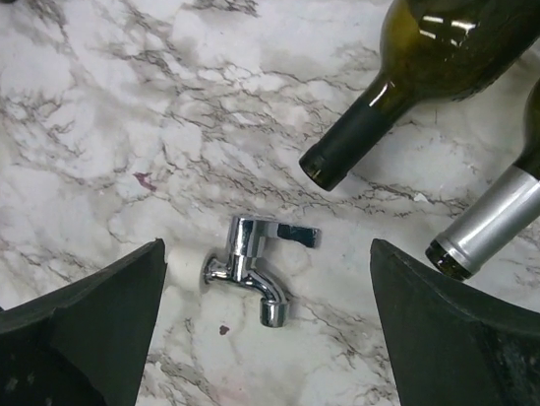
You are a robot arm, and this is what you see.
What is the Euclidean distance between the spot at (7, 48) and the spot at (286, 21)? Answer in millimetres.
311 mm

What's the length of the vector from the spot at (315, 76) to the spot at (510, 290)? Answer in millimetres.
201 mm

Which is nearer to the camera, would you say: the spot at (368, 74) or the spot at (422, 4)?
the spot at (422, 4)

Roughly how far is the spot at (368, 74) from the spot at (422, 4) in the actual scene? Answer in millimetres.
75 mm

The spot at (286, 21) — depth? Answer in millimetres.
297 mm

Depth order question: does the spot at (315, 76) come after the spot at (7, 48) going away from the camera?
no

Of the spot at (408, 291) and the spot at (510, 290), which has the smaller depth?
the spot at (408, 291)

